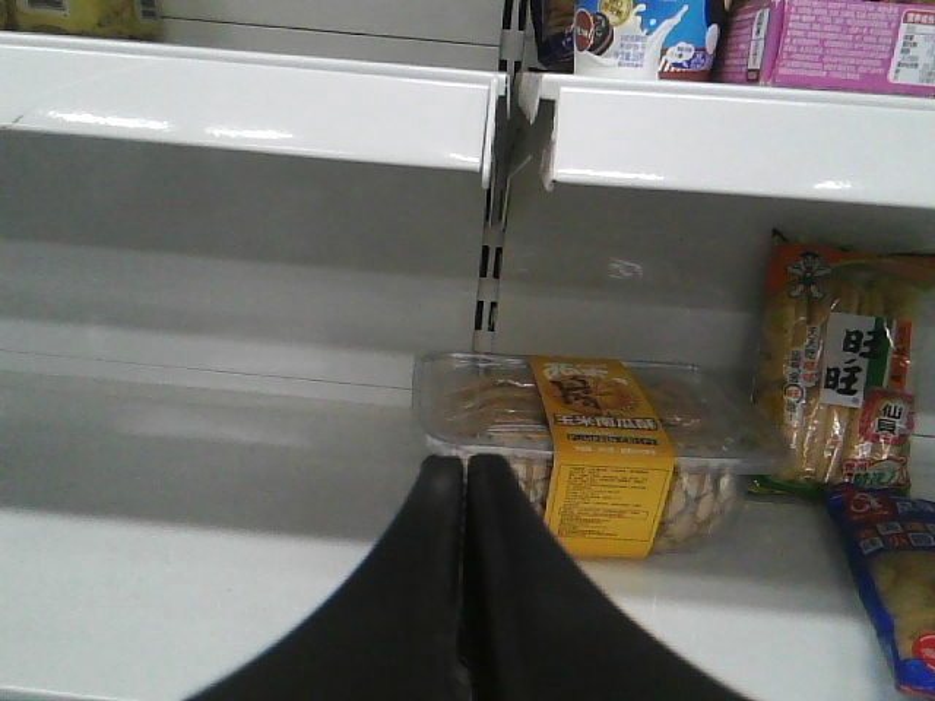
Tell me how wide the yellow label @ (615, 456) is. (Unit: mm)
72 mm
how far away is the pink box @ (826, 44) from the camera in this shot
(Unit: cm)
29.2 cm
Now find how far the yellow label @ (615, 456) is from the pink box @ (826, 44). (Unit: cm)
24.2 cm
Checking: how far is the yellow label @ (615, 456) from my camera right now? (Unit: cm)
43.0 cm
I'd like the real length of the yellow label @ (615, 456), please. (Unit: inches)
5.8 in
